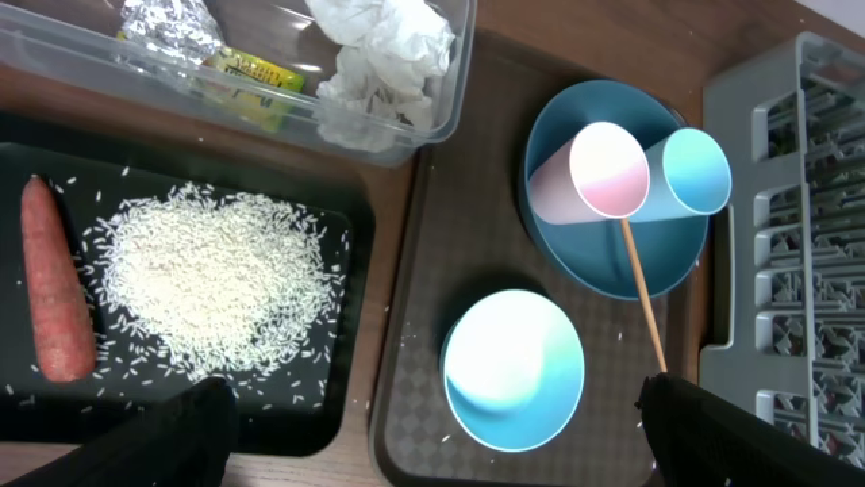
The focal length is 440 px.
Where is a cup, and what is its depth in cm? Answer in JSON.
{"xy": [575, 187], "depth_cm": 32.9}
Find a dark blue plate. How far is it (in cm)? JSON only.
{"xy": [584, 245], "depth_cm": 42.1}
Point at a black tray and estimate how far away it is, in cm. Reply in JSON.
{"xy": [52, 150], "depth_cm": 29.7}
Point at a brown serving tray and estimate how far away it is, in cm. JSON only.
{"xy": [473, 256], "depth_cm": 38.5}
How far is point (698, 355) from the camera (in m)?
0.451
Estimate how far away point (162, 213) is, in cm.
31.2
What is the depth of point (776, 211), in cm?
41.5
